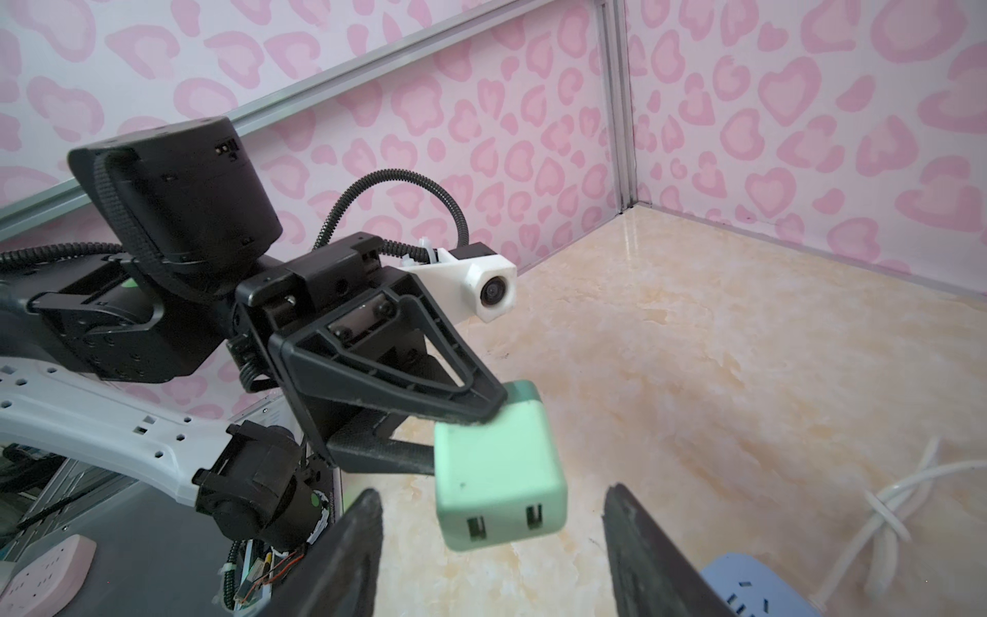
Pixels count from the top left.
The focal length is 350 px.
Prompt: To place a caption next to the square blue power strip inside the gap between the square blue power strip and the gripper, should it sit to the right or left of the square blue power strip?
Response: Left.

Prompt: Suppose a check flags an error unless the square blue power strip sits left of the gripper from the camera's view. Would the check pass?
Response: No.

